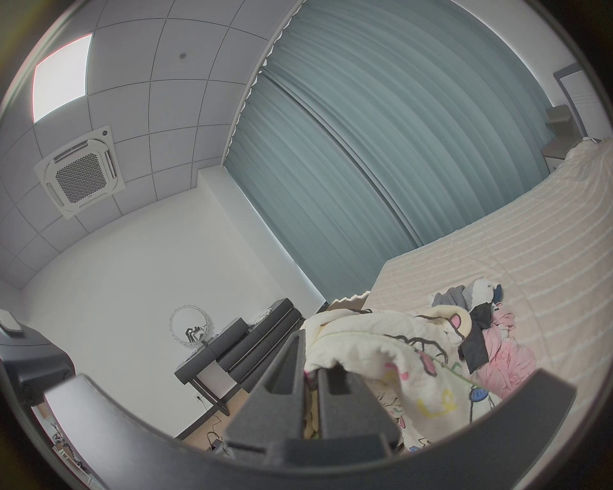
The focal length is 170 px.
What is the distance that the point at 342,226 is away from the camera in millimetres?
1713

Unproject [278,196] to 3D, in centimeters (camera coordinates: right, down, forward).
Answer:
(-35.4, -62.7, 206.3)

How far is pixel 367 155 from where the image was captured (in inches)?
48.39

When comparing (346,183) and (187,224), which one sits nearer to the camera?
(346,183)

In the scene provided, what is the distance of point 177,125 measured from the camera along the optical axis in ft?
4.324

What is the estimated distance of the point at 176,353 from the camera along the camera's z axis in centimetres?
142.6

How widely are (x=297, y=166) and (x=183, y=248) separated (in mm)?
1911

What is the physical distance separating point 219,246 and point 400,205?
238.1 centimetres

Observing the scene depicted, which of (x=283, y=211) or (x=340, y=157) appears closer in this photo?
(x=340, y=157)

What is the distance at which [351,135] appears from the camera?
3.984ft

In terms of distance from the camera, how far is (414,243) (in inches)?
51.53

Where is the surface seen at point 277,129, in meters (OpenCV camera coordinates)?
(-0.320, -1.279, 1.595)

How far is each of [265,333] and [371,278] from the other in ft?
4.686

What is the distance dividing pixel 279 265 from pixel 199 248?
47.81 inches

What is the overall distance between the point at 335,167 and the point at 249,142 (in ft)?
4.326

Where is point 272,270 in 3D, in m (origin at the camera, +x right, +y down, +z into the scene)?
(-0.473, 0.353, 2.243)

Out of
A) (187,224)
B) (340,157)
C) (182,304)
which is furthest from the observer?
(187,224)

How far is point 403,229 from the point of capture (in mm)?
1326

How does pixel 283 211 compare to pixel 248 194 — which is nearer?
pixel 283 211

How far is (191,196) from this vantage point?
93.24 inches

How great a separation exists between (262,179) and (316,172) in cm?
86.5

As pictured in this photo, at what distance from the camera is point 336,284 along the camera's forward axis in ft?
7.134

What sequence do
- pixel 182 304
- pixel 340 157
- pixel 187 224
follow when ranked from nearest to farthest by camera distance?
pixel 340 157
pixel 182 304
pixel 187 224
